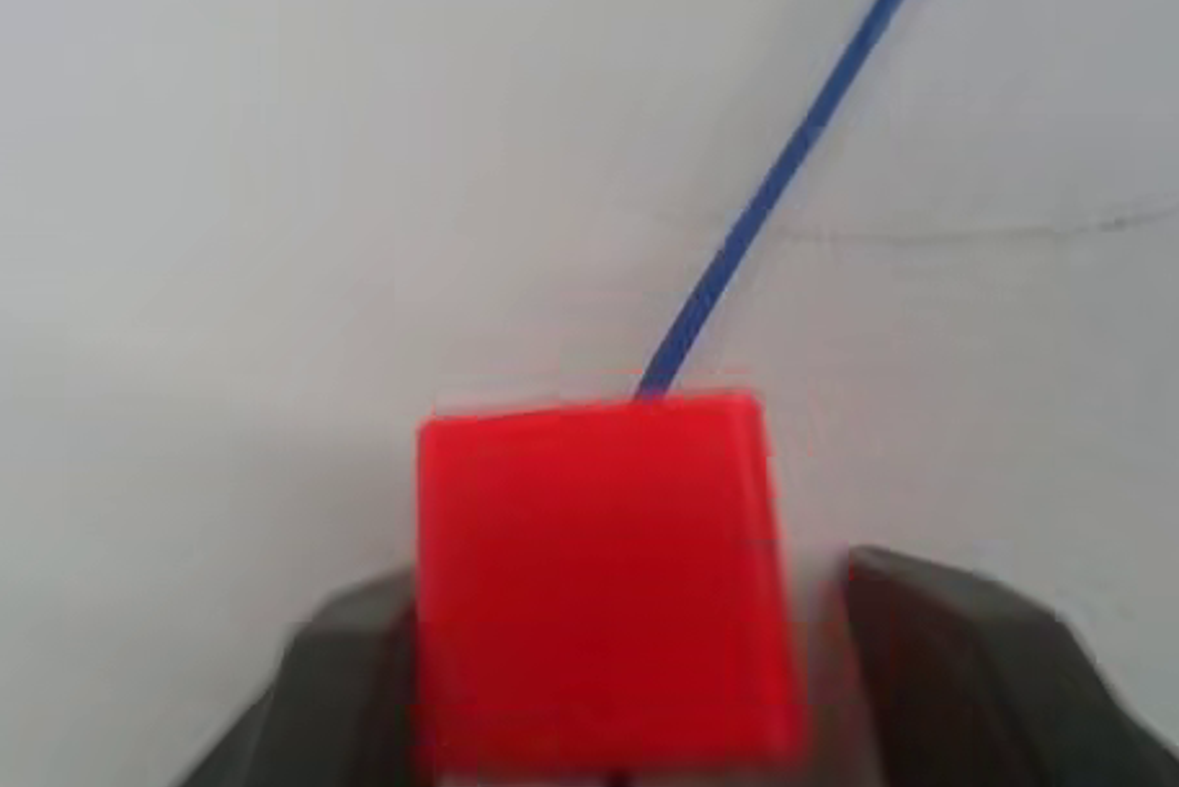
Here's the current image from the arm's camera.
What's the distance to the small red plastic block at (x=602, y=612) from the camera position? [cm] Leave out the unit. 8.0
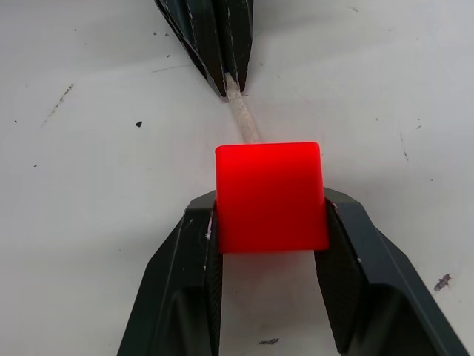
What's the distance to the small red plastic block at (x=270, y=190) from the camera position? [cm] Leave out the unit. 7.9
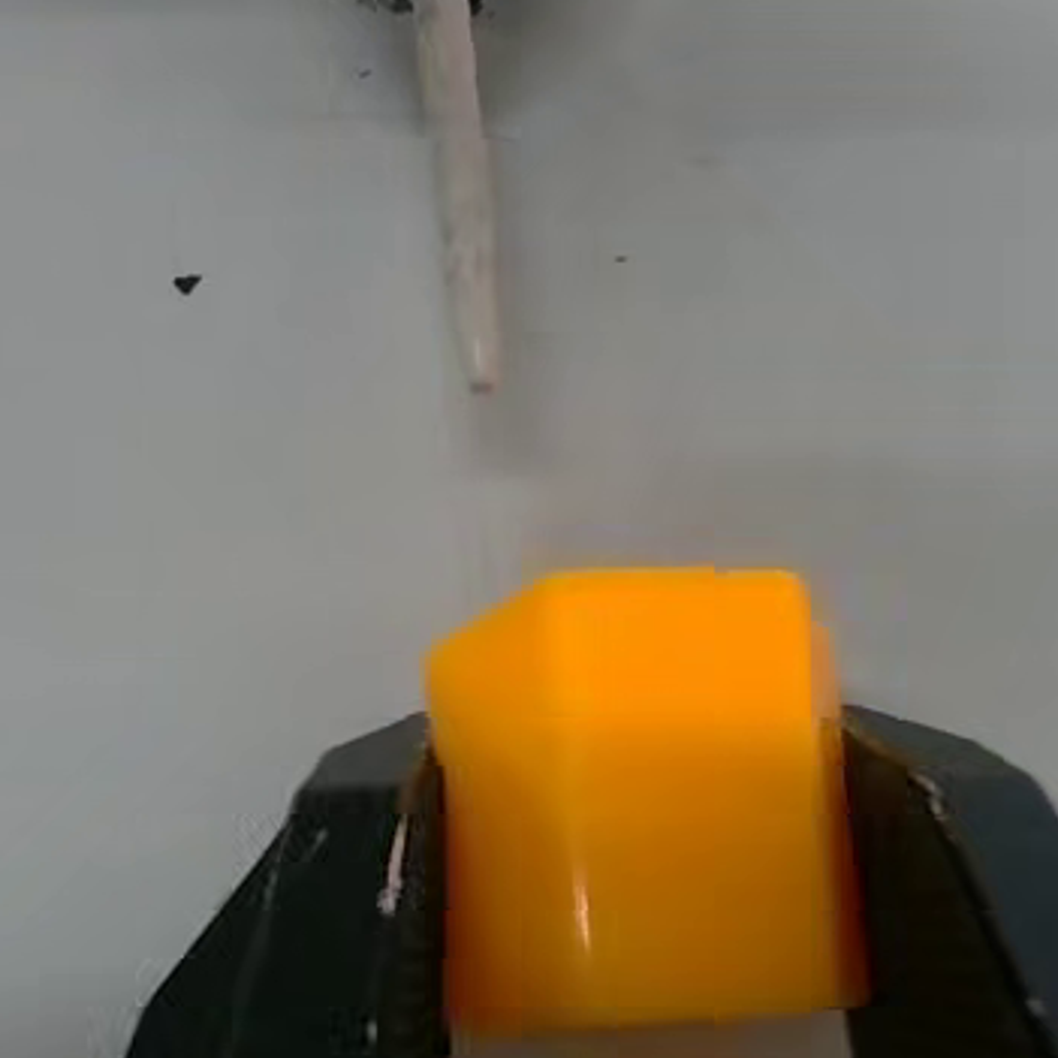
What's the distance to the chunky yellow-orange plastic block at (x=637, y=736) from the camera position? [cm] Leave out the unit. 7.8
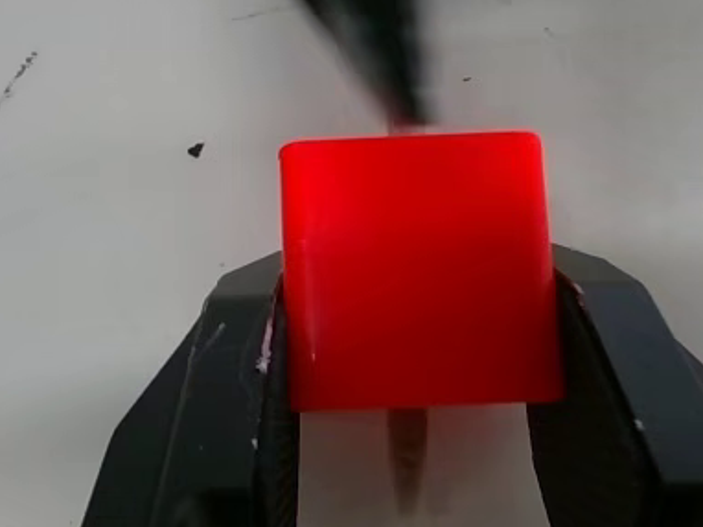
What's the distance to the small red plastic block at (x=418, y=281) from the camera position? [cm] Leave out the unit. 7.7
